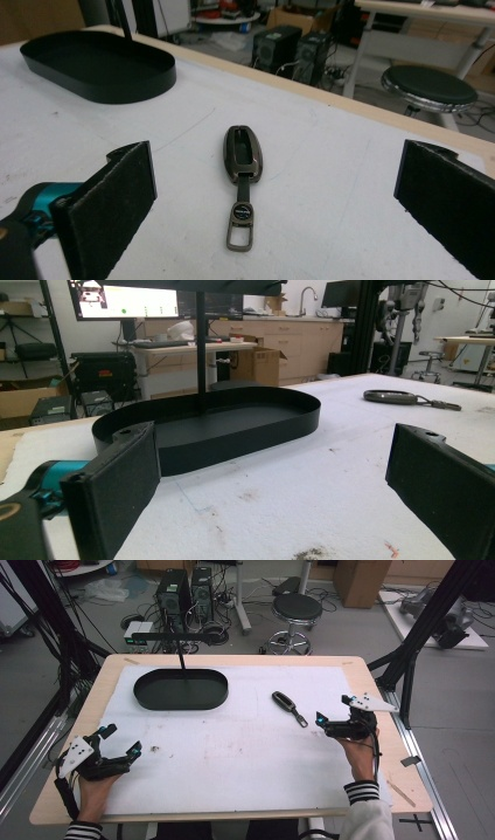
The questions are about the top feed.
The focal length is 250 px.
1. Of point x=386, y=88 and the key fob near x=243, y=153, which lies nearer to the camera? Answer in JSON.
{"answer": "key fob near x=243, y=153"}
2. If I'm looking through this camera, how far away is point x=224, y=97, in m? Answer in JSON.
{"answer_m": 0.387}
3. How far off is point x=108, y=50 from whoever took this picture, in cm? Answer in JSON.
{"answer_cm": 50.8}
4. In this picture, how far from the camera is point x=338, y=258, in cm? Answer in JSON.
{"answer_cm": 19.8}
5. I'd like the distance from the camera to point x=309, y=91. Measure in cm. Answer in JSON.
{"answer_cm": 45.6}
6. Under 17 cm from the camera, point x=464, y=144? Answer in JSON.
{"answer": false}
